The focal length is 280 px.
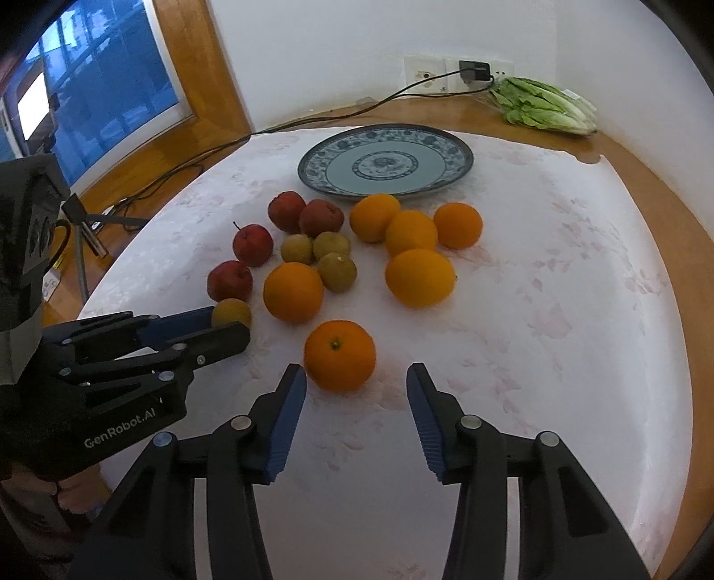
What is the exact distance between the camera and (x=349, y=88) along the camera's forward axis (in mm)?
425

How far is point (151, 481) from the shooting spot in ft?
0.16

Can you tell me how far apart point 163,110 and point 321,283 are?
0.67m

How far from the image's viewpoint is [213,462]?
5.6 centimetres

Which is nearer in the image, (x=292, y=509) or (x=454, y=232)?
(x=292, y=509)

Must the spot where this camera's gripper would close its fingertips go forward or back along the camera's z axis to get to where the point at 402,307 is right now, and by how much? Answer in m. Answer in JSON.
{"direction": "forward", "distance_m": 0.033}

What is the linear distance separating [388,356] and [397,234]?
0.240 feet

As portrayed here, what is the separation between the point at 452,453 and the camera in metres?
0.07

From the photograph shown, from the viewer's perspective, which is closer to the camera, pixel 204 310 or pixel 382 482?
pixel 382 482

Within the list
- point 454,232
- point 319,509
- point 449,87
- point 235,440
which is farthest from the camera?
point 449,87

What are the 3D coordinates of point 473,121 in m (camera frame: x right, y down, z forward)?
(0.185, -0.281, 0.339)

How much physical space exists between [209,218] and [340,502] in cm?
28.6

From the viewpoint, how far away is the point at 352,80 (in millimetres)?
414

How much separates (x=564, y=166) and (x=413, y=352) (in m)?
0.30

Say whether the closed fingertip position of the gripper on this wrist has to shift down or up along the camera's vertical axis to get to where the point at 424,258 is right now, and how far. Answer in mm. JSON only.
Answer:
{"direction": "up", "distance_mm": 58}

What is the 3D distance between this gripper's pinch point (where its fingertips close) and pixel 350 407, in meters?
0.02

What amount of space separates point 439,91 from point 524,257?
486 millimetres

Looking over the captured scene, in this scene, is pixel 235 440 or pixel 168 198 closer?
pixel 235 440

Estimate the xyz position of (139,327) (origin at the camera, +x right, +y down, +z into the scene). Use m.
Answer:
(-0.132, 0.017, 0.130)

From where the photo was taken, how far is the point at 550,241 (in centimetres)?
17.1

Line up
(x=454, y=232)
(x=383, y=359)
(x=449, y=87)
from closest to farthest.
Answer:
(x=383, y=359), (x=454, y=232), (x=449, y=87)

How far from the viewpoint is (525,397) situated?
0.12 meters

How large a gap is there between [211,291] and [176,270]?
9.3 centimetres

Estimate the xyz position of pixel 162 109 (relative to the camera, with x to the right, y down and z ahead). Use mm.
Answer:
(-459, -450, 412)

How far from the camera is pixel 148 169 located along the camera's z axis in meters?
0.43

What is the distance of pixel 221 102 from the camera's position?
38.0 centimetres

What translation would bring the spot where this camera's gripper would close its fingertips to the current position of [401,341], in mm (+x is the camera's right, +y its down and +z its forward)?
(24, -14, 21)
